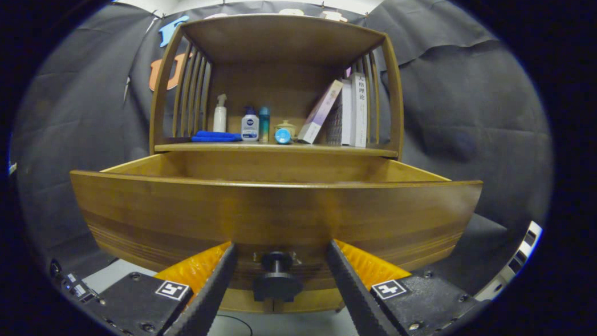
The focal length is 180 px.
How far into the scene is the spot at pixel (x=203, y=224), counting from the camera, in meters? 0.131 meters.
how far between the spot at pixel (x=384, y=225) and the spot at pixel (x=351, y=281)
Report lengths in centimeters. 8.2 centimeters.
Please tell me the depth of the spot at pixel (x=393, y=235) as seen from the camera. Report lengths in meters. 0.157 meters.
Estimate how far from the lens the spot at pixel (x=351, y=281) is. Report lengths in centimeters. 8.6 centimeters.
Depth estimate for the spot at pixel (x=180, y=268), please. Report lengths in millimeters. 82 millimeters.
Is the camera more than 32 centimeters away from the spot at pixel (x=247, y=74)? Yep.
